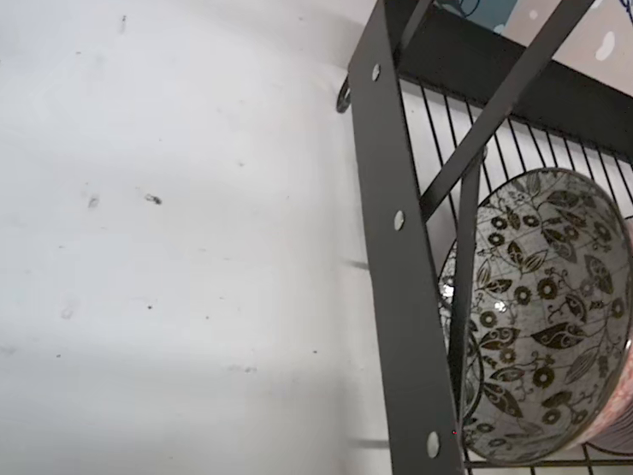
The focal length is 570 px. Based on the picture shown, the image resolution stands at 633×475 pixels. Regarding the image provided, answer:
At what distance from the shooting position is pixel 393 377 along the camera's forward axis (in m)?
0.23

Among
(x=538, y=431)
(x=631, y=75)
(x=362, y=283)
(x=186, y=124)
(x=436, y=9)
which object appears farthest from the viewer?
(x=631, y=75)

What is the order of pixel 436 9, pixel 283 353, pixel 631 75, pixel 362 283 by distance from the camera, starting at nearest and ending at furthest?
1. pixel 283 353
2. pixel 362 283
3. pixel 436 9
4. pixel 631 75

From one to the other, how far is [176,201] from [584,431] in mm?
205

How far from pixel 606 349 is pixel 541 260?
54 mm

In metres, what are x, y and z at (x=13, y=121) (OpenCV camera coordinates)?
(-0.123, -0.044, 0.292)

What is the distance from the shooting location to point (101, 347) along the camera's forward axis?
0.24 meters

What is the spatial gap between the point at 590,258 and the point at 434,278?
0.293ft

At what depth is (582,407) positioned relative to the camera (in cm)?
22.8

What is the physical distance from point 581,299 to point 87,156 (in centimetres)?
23.2

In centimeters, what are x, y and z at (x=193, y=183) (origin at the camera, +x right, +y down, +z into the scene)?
(-5.4, -2.2, 30.4)

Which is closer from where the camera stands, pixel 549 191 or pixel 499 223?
pixel 549 191

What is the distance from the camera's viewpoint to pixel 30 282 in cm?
25.0

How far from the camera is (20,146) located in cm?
28.5

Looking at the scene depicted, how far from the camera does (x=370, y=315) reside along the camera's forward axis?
0.29 meters

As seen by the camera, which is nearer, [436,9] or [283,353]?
[283,353]

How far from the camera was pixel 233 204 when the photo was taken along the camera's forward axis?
1.000ft

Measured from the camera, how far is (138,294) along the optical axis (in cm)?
26.0

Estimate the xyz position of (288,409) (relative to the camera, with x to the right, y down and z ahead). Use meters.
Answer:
(-0.010, 0.068, 0.248)

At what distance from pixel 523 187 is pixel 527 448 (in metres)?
0.11

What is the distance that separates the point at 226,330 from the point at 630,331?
0.545ft

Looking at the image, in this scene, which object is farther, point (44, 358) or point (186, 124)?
point (186, 124)

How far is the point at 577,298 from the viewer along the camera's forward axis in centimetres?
25.5
